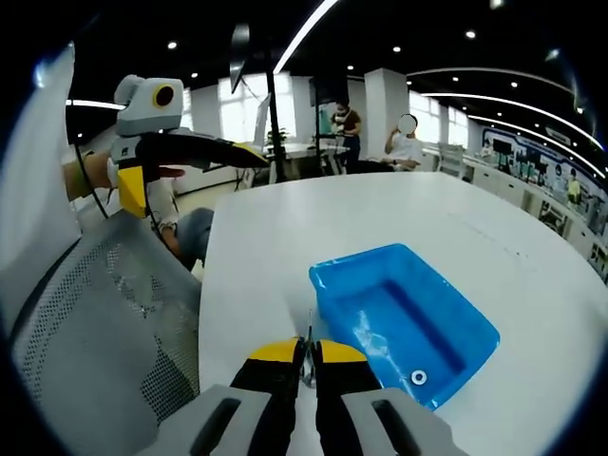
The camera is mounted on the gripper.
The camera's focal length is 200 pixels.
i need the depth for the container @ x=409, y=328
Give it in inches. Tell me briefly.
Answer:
The container @ x=409, y=328 is at a depth of 7.0 inches.
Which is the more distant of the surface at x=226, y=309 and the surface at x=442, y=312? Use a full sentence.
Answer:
From the camera's viewpoint, the farther of the surface at x=226, y=309 and the surface at x=442, y=312 is the surface at x=226, y=309.
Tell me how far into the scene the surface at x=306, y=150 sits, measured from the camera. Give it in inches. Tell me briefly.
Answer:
The surface at x=306, y=150 is at a depth of 77.1 inches.
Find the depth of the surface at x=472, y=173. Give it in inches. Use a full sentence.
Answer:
Relative to the camera, the surface at x=472, y=173 sits at a depth of 76.6 inches.
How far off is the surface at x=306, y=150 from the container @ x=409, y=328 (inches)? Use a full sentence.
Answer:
The actual distance between the container @ x=409, y=328 and the surface at x=306, y=150 is close to 81.7 inches.
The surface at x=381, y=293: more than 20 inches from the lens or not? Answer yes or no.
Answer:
No
